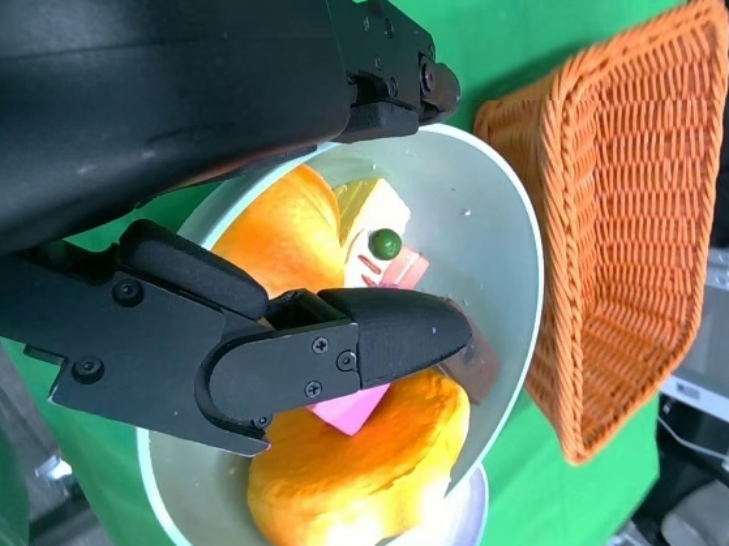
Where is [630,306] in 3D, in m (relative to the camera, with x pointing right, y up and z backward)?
(0.241, -0.031, -0.460)

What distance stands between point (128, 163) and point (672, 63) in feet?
1.33

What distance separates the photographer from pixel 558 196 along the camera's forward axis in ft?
0.87

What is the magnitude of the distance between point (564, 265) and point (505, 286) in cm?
3.6

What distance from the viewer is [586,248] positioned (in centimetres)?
44.2

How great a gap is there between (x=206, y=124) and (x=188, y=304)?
35 millimetres

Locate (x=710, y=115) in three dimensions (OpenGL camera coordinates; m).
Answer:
(0.241, 0.110, -0.353)

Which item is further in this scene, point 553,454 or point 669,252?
point 553,454

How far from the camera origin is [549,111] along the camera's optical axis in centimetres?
25.4

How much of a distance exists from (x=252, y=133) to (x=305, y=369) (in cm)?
5.0

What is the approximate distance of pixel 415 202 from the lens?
10.89 inches

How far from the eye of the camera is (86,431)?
0.829 feet

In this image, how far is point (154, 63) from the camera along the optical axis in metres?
0.06

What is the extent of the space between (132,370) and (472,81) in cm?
29.0

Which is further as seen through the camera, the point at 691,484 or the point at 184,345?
the point at 691,484

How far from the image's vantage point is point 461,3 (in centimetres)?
29.3

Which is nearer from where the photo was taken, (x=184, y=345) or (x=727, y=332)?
(x=184, y=345)

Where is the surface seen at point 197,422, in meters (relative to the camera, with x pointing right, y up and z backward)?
(-0.031, -0.028, -0.094)

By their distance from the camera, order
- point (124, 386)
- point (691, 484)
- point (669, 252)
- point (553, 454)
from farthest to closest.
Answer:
point (691, 484) > point (553, 454) > point (669, 252) > point (124, 386)

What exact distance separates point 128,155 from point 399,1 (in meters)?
0.25

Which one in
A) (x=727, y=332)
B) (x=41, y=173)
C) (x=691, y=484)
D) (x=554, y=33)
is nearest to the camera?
(x=41, y=173)

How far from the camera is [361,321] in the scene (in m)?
0.11

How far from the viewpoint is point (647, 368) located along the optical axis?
0.43 m
